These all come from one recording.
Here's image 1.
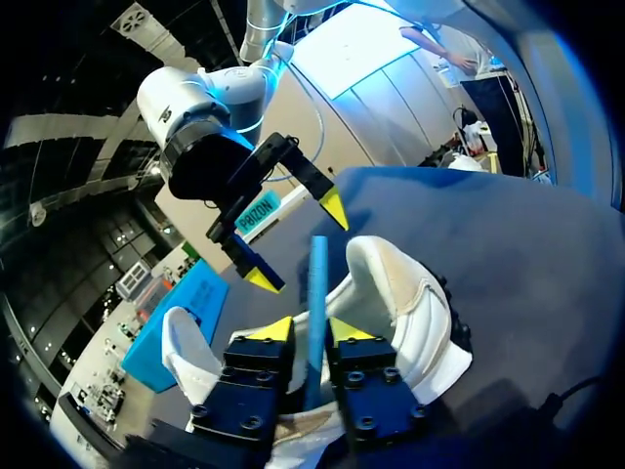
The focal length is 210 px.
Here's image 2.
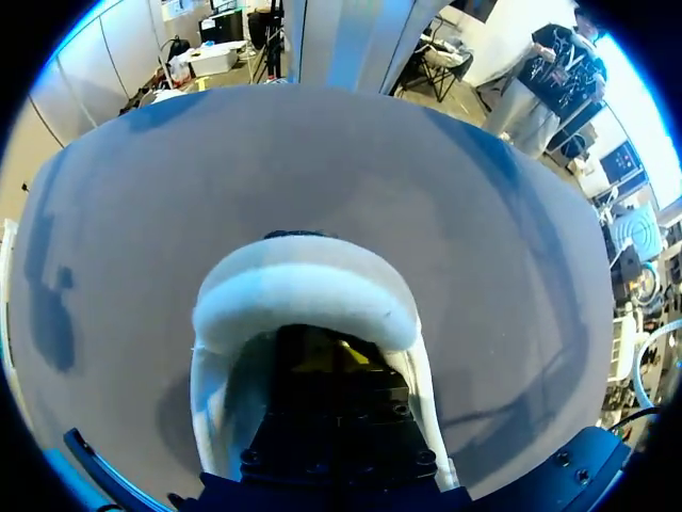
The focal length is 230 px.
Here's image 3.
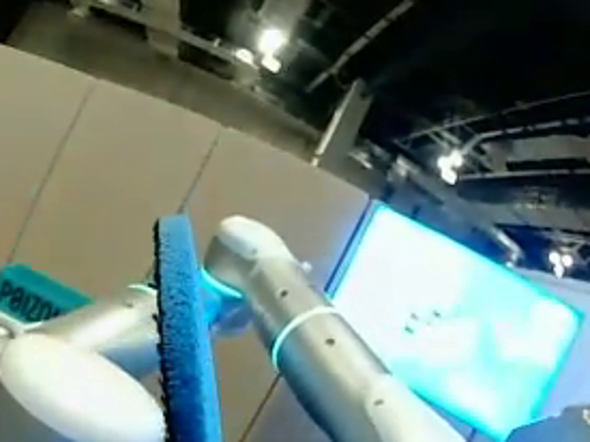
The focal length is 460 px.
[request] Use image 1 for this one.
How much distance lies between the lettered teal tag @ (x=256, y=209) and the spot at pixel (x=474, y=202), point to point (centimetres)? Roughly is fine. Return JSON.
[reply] {"answer_cm": 162}
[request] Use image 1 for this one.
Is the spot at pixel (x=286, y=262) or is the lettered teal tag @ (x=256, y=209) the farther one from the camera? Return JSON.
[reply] {"answer": "lettered teal tag @ (x=256, y=209)"}
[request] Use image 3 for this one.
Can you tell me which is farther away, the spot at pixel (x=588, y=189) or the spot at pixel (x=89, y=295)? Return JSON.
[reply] {"answer": "spot at pixel (x=588, y=189)"}
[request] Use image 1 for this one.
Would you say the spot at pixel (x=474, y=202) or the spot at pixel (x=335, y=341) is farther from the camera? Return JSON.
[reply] {"answer": "spot at pixel (x=474, y=202)"}
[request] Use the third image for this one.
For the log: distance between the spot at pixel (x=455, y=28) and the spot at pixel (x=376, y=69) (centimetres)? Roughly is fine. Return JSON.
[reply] {"answer_cm": 165}
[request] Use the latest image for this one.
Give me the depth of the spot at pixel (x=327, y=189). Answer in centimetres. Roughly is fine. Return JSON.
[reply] {"answer_cm": 223}
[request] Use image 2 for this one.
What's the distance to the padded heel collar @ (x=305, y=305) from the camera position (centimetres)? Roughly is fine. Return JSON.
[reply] {"answer_cm": 7}
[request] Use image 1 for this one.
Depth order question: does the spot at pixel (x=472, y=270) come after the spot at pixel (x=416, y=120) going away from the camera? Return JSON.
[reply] {"answer": false}
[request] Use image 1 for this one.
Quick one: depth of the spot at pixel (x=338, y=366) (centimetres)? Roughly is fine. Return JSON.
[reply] {"answer_cm": 7}
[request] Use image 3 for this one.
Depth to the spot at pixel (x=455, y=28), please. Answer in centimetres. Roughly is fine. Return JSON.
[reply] {"answer_cm": 436}
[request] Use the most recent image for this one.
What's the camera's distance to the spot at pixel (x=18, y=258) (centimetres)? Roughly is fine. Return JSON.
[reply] {"answer_cm": 213}
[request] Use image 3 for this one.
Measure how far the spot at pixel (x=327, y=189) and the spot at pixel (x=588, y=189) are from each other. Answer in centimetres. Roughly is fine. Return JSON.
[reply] {"answer_cm": 489}
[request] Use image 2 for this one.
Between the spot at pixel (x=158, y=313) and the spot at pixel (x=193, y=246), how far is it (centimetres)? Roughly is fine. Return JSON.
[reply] {"answer_cm": 6}
